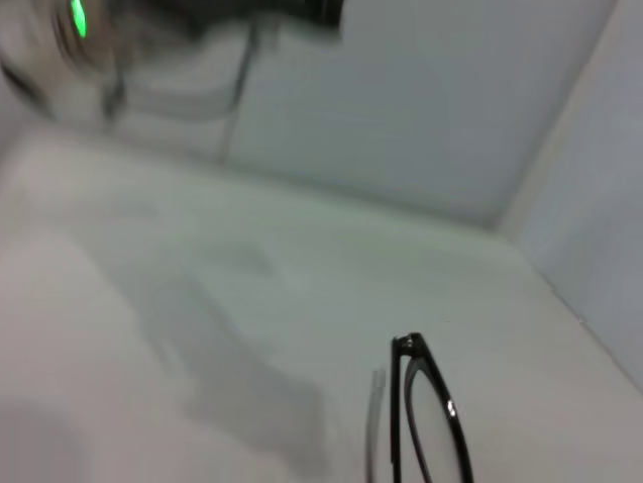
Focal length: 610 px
Operator: Can you tell if pixel (591, 232) is more than 90 centimeters away from the camera?
Robot: no
Operator: quick q: pixel (328, 407) farther from cam than pixel (557, 121)?
Robot: no
Operator: Give the 3D distance separating pixel (233, 82) and pixel (324, 63). Give it in cm.
Robot: 10.1 centimeters
Operator: Let me know the depth of pixel (193, 110). Give it in cm.
Robot: 67.5 centimeters
Operator: Compute the depth of pixel (233, 82) in camera coordinates. Give it in cm.
Robot: 66.5 centimeters
Operator: Please tell me the depth of pixel (266, 393) as seen from the camera. Give it in cm.
Robot: 41.2 centimeters
